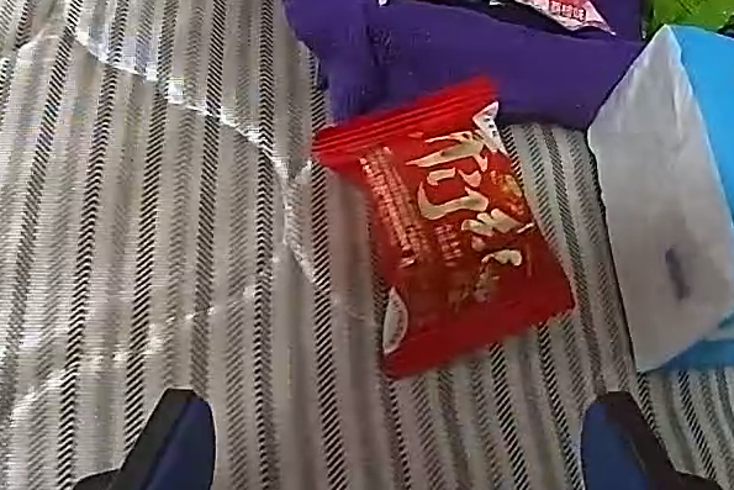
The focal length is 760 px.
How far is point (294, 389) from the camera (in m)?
0.182
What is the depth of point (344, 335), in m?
0.194
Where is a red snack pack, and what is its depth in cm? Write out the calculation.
Position in the image: (469, 270)
Opposite edges: (403, 106), (483, 346)
Size in the image = √((483 - 403)² + (346 - 106)²) = 253 px
Physical size ≈ 6.8 cm
Distance from the camera = focal length · physical size / size in the image = 760 · 6.8 / 253 = 20.4 cm
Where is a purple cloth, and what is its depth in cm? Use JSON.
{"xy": [394, 53], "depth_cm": 20.0}
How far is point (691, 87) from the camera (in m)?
0.196
